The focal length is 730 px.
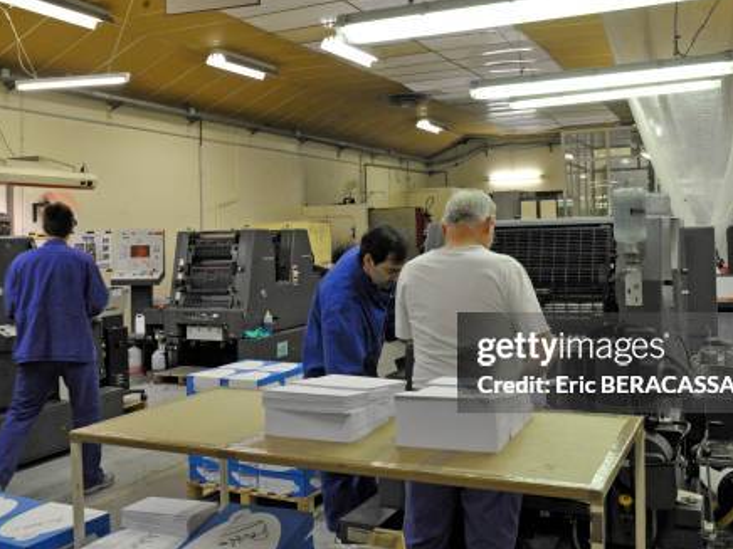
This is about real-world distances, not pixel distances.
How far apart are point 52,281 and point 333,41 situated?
374 centimetres

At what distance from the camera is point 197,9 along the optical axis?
129 inches

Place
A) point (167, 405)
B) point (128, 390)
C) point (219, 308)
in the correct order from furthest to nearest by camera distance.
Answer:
1. point (219, 308)
2. point (128, 390)
3. point (167, 405)

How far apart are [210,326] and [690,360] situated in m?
4.58

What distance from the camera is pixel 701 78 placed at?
169 inches

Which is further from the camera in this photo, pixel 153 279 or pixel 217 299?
pixel 153 279

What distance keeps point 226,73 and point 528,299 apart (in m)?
7.07

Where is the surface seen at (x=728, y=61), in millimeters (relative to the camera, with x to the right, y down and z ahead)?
(2067, -1219, 4147)

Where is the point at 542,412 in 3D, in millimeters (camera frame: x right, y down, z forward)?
(520, 408, 2189)

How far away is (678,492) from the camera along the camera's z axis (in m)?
2.70

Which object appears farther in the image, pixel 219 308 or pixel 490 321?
pixel 219 308

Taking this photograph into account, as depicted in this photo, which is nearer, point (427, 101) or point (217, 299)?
point (217, 299)

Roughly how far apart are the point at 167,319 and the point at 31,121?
2461mm

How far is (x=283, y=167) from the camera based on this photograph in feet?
37.2

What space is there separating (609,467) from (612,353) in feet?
4.50

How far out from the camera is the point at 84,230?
309 inches

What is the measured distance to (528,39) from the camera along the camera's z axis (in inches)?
295

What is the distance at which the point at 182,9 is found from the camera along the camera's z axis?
10.9 feet

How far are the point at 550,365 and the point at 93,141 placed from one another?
6.61 m

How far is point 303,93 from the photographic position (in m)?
9.95

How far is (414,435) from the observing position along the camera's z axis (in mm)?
1820

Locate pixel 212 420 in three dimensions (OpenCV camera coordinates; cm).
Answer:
(-45, 43, 218)

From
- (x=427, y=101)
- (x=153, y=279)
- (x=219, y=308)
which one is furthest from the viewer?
(x=427, y=101)
